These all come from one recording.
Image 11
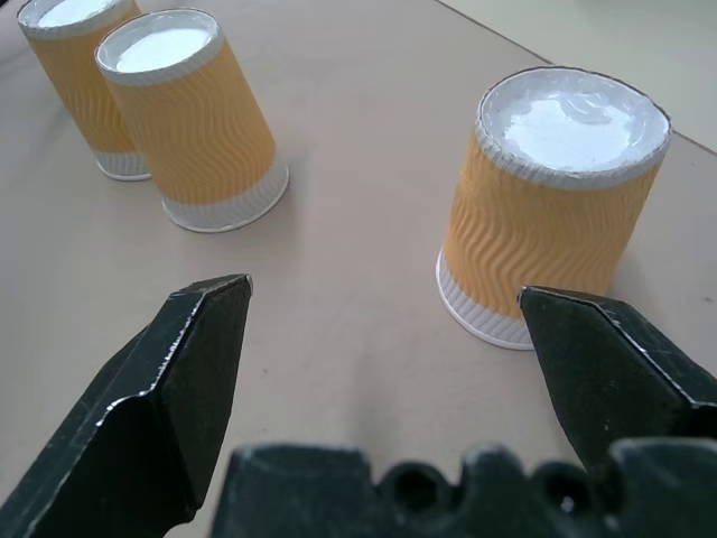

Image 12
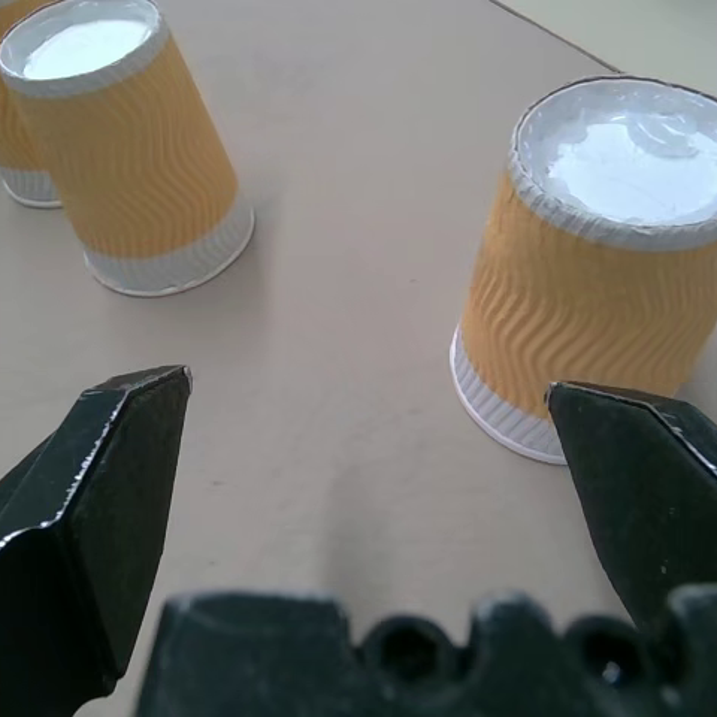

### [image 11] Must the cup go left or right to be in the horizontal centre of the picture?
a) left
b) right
a) left

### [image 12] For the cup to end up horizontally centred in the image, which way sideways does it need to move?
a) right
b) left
b) left

